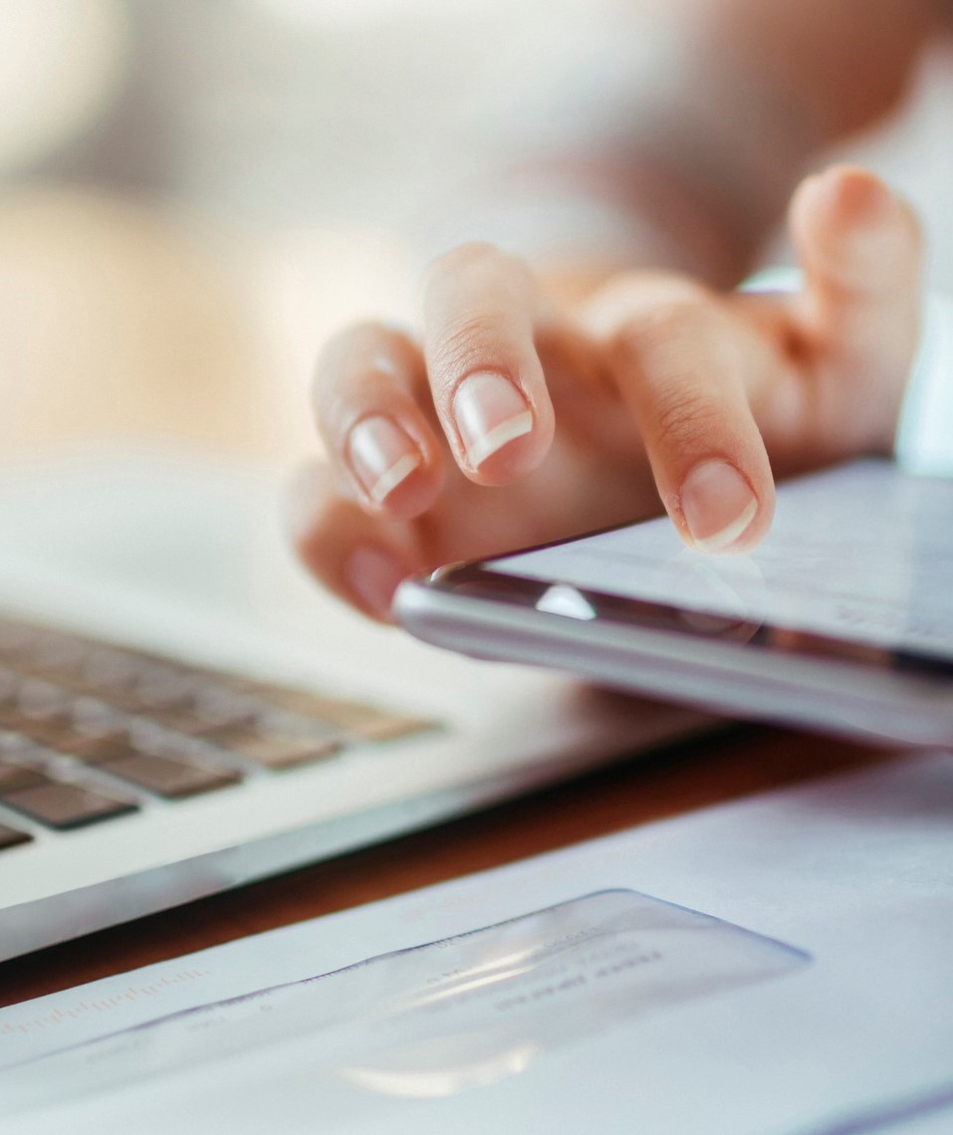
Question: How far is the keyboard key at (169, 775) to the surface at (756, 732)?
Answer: about 84 millimetres

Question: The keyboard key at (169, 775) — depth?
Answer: about 219 millimetres

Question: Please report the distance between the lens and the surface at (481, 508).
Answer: about 286 millimetres

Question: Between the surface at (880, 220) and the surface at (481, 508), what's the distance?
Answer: about 75 millimetres

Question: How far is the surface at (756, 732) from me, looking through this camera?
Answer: about 254 millimetres

